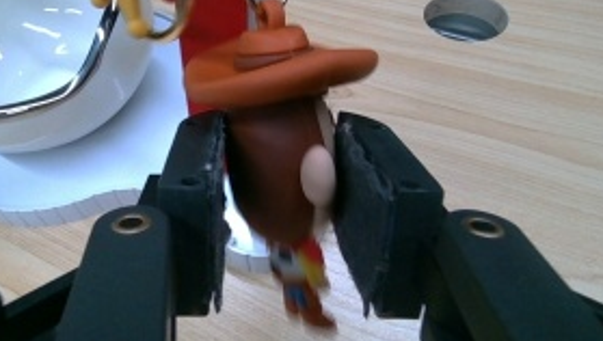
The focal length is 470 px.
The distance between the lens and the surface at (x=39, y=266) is 8.6 inches.
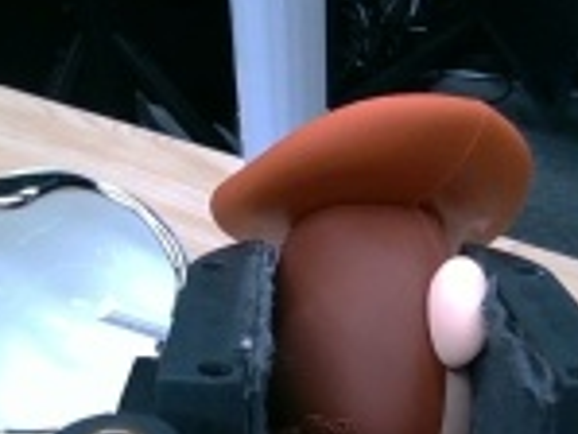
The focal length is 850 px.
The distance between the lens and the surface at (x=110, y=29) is 62.1 inches.
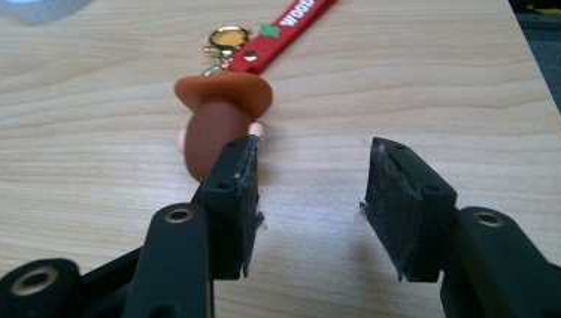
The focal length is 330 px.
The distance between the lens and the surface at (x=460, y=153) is 5.2 inches.
